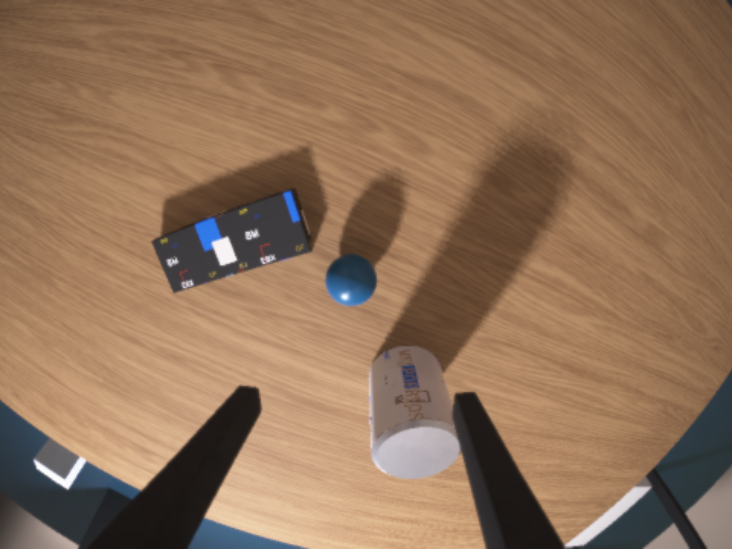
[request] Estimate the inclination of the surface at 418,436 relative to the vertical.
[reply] 90 deg.
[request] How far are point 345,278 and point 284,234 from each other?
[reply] 6.2 cm.
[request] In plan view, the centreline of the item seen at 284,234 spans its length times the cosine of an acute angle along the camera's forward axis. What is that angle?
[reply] 76 deg.
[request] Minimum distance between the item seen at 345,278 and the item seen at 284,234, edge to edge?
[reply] 1.8 cm.
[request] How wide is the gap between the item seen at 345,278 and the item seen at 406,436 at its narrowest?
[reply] 6.5 cm.
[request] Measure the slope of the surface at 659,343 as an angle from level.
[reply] 0 deg.
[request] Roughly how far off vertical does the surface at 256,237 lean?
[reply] 90 deg.
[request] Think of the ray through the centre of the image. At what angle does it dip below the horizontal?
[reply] 69 deg.
